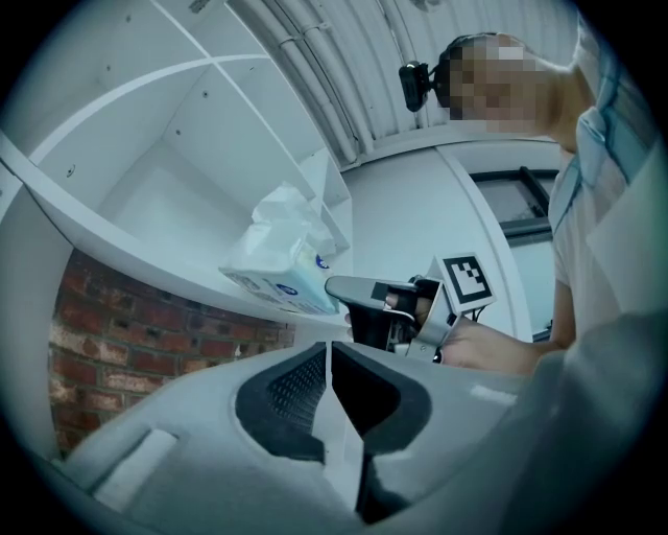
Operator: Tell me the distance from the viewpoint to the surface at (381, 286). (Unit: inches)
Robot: ~6.3 inches
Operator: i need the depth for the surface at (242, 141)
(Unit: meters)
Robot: ~0.268 meters
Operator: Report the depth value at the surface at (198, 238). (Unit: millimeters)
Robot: ~328 millimeters
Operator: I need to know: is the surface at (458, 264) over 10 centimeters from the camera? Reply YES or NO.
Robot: YES
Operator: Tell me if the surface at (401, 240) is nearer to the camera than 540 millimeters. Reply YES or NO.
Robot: NO
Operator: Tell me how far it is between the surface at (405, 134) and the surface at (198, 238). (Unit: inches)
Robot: ~70.6 inches
